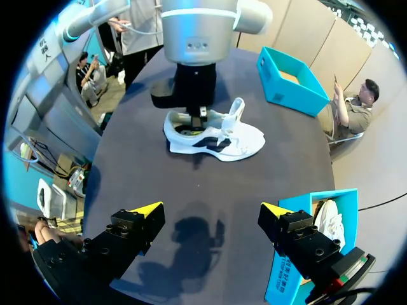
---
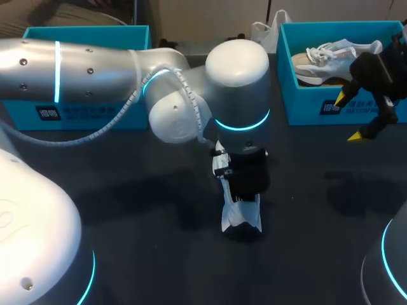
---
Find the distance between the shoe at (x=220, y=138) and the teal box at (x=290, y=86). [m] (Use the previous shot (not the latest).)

It's about 0.376 m.

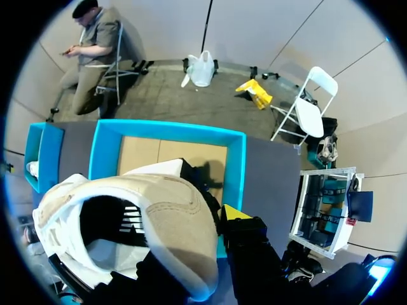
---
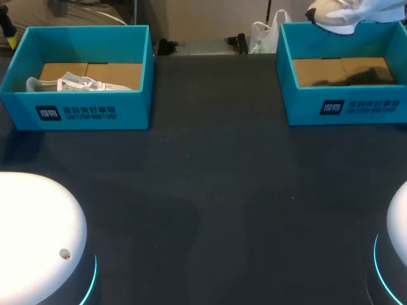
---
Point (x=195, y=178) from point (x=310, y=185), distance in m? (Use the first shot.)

The distance is about 0.408 m.

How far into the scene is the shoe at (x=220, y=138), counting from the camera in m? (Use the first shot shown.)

Estimated at 0.331 m.

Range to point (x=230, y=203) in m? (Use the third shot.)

Somewhere near 0.325 m.

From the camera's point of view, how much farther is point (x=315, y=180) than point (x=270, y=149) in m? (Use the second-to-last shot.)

0.634 m, approximately.

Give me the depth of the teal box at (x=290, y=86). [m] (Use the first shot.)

It's about 0.409 m away.

